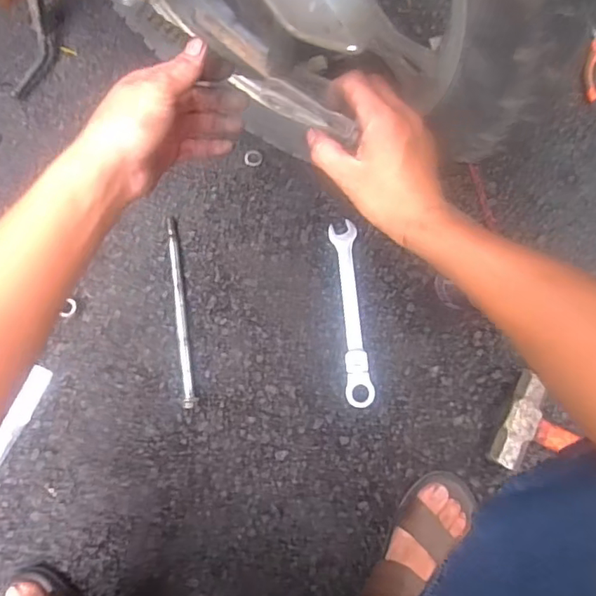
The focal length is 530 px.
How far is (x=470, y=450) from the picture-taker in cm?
66.5

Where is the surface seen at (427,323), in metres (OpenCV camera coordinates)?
(0.171, 0.034, 0.692)

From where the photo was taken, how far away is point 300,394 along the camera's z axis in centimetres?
69.1

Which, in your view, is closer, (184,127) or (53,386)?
(184,127)

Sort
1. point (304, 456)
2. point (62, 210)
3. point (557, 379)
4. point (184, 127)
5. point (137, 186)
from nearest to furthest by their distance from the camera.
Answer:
point (557, 379) → point (62, 210) → point (137, 186) → point (184, 127) → point (304, 456)

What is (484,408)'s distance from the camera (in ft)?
2.21

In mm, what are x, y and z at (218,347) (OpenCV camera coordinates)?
(-103, 64, 710)

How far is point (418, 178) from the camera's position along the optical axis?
1.223 ft

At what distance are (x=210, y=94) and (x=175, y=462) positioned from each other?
1.501ft

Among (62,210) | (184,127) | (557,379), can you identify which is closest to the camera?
(557,379)

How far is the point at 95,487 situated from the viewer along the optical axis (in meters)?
0.69

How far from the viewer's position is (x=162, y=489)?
685mm

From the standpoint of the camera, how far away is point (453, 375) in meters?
0.68

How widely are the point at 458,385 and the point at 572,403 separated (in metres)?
0.41

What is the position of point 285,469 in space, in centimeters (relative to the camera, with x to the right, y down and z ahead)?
(-1.5, 21.4, 67.9)

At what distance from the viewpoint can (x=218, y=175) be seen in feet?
2.43

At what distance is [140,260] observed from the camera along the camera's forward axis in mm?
736

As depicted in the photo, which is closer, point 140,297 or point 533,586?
point 533,586

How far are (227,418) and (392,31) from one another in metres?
0.49

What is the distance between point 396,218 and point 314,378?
14.00 inches

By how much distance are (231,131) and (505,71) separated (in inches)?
8.94

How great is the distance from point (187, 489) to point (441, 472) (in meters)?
0.31

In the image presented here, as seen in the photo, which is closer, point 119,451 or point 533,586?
point 533,586
